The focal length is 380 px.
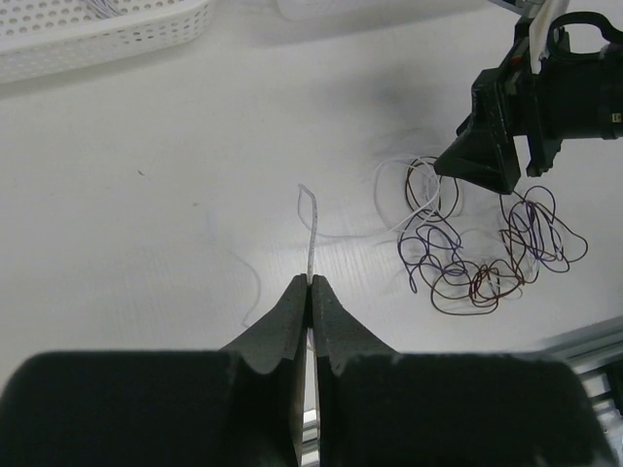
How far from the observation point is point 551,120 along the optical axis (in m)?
0.261

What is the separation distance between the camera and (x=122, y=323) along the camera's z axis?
0.372m

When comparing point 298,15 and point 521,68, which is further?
point 298,15

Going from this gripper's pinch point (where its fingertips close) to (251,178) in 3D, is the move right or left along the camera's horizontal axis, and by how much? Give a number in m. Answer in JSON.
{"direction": "left", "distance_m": 0.052}

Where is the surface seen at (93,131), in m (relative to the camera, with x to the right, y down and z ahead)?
(-0.208, -0.112, 0.382)

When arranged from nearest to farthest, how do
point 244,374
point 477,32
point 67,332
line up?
point 244,374
point 67,332
point 477,32

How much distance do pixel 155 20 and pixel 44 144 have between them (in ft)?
0.552

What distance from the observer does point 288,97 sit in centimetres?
41.2

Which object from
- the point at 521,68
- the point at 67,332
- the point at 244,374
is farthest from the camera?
the point at 67,332

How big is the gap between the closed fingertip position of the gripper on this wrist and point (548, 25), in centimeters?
24.9

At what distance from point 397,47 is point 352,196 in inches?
7.37

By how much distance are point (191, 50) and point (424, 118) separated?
266mm

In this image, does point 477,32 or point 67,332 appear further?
point 477,32

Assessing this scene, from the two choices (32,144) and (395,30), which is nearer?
(32,144)

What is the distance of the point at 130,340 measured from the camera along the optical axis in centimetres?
37.3

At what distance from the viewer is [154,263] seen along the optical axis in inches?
14.95

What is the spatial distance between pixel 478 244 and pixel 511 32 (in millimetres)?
272

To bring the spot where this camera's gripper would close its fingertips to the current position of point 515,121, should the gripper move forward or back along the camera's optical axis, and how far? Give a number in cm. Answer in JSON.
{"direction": "forward", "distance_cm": 11.9}

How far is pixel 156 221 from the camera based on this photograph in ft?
1.257

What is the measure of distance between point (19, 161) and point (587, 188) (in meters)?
0.625

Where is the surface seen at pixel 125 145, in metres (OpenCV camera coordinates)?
(-0.178, -0.099, 0.385)

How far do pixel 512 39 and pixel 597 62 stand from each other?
26.5 cm

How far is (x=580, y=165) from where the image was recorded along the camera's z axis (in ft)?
1.483

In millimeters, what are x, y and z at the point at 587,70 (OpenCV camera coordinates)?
(188, -113, 242)

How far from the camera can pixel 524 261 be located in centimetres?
43.2

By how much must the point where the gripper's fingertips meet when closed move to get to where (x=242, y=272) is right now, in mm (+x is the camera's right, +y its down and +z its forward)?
(-59, 13, 242)

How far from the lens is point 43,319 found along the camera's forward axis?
1.190ft
